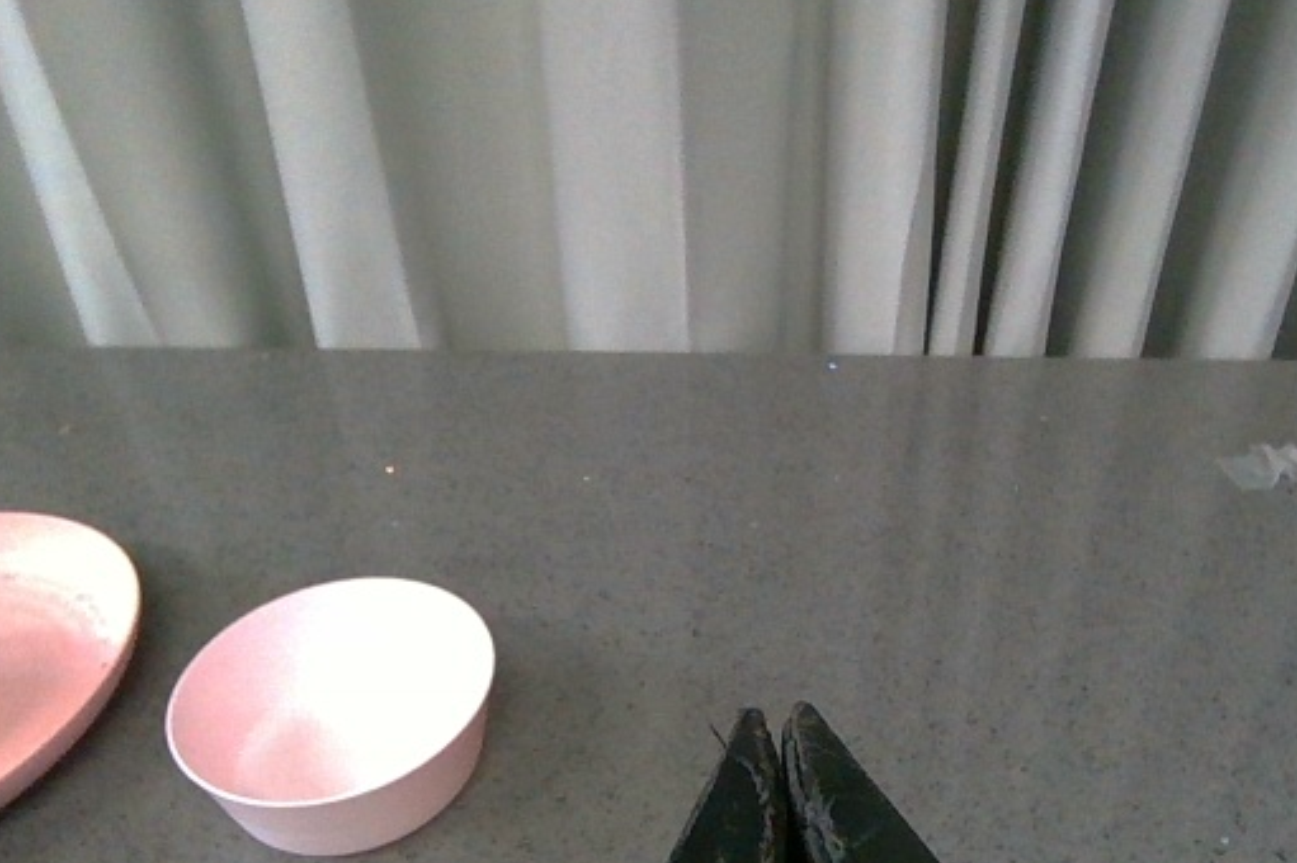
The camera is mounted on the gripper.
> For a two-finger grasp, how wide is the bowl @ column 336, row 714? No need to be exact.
120 mm
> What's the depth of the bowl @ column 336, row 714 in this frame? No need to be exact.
425 mm
